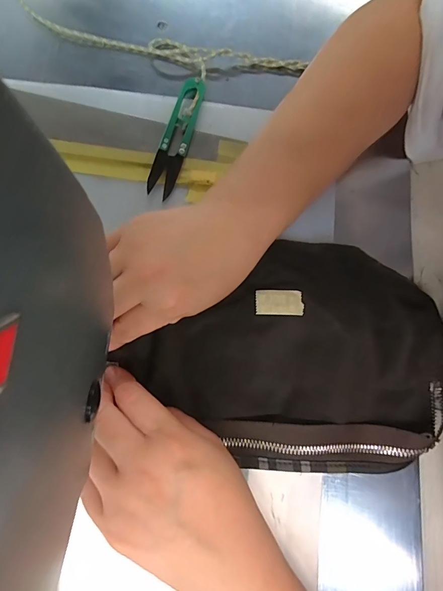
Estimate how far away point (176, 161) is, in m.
0.278
